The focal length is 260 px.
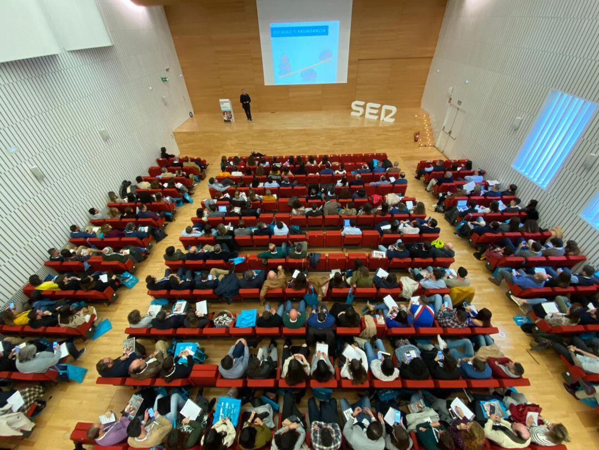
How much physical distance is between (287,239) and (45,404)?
16.7 ft

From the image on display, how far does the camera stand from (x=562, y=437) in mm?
3031

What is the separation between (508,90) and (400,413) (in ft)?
30.7

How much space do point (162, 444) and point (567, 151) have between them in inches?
389

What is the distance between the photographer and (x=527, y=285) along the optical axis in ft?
16.8

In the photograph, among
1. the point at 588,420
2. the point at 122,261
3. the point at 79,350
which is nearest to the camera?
the point at 588,420

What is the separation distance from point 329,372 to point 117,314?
4.73 meters

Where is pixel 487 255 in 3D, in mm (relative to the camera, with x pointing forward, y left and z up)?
(6117, -4390, -718)

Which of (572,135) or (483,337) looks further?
(572,135)

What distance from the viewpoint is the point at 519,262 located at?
5719mm

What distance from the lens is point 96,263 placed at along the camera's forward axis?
6012 mm

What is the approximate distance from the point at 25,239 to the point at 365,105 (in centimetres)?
1385

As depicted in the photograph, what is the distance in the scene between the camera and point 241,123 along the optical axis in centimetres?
1305

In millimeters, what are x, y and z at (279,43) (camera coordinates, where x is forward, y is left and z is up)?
(12234, 918, 8470)

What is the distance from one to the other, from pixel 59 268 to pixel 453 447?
815 cm

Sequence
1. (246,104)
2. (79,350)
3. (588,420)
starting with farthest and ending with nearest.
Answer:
(246,104), (79,350), (588,420)

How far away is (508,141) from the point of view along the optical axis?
8.01 metres

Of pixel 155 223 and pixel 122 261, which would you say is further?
pixel 155 223

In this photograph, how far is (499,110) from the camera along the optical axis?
27.3ft

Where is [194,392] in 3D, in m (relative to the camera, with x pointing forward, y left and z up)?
(4.36, 1.74, -2.78)

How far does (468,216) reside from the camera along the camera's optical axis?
7023 millimetres

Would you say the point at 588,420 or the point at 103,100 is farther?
the point at 103,100

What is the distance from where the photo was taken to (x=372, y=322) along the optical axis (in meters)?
4.42
